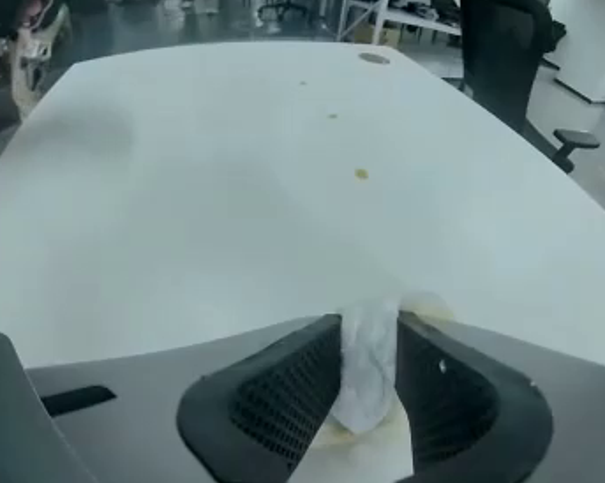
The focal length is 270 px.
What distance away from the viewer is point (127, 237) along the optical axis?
16.3 centimetres

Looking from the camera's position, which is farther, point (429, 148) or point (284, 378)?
point (429, 148)

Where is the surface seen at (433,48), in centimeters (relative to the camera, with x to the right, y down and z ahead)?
(158.5, -245.2, 254.4)

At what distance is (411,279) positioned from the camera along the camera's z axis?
150 millimetres

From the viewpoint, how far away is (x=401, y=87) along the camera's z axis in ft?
1.027

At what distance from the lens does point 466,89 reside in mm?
756

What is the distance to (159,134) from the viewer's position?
0.224 metres

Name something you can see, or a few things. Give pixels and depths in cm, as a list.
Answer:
- tissue (367, 362): 10.6 cm
- tabletop (233, 182): 19.3 cm

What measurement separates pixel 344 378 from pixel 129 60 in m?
0.487

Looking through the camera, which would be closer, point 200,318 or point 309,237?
point 200,318

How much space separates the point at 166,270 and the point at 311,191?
0.106 meters

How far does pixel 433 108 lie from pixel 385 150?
13.8cm

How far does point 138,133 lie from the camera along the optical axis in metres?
0.225

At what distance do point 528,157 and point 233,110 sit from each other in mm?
340

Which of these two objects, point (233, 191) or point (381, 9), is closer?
point (233, 191)

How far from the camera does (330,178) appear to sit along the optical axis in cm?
19.8

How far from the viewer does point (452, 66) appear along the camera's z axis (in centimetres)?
226.5

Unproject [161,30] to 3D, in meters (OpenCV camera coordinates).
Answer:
(-1.608, -2.064, 2.197)
